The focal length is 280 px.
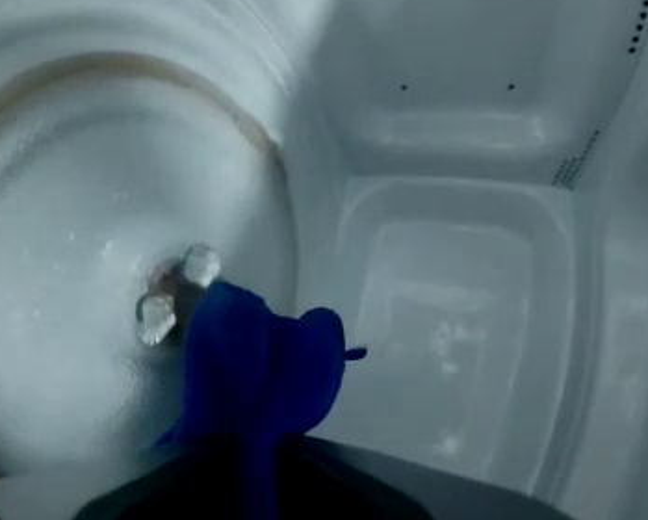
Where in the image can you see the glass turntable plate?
(62, 288)

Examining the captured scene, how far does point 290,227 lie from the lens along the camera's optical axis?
16.0 cm

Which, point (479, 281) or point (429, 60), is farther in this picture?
point (479, 281)

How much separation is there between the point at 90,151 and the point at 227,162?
5.7 centimetres

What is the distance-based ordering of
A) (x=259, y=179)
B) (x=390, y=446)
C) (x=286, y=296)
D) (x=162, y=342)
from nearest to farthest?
(x=162, y=342) < (x=259, y=179) < (x=286, y=296) < (x=390, y=446)

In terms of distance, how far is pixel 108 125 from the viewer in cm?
6.3

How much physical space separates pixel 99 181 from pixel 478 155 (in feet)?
0.725

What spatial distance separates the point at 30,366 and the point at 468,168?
0.847 ft

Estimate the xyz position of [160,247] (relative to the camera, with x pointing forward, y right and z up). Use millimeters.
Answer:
(83, -54, 5)

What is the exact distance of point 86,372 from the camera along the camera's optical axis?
0.187 feet

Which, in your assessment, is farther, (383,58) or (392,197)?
(392,197)

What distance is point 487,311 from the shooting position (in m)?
0.204

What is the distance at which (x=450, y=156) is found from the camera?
7.88 inches

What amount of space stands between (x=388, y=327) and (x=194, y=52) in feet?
0.709

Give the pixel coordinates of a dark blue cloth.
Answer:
(251,363)

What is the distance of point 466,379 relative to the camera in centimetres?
19.5

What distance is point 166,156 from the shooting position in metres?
0.083

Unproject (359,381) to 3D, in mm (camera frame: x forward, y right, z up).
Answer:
(220, 32, -99)

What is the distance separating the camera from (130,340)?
0.072 metres
